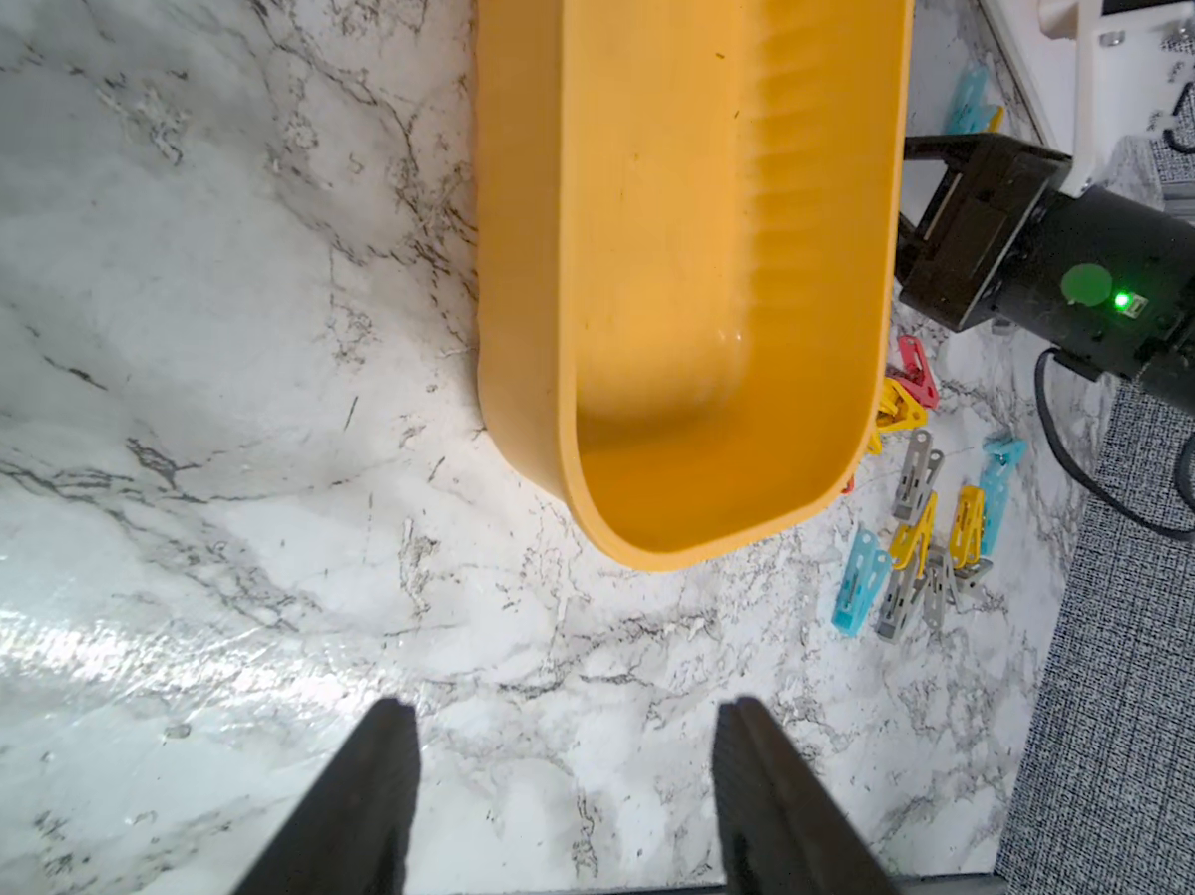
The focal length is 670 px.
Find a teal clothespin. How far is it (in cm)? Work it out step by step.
Location: (864, 577)
Opposite edges: (848, 634), (877, 538)
Size in the image = √((877 - 848)² + (634 - 538)²) = 100 px
Real size ≈ 5.7 cm
Depth = focal length · real size / size in the image = 670 · 5.7 / 100 = 38.2 cm
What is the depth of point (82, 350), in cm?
15.6
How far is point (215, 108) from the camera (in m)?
0.167
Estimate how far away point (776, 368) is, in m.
0.285
